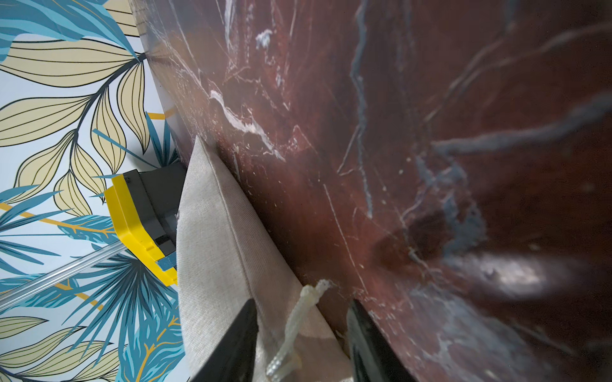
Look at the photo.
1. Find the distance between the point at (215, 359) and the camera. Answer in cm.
about 6.4 cm
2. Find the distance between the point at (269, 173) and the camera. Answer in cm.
about 15.8 cm
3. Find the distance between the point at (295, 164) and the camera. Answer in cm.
about 12.5 cm
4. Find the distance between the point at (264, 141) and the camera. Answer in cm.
about 14.5 cm
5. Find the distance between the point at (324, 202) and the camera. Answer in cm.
about 11.5 cm
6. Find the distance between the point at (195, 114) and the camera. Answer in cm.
about 27.2 cm
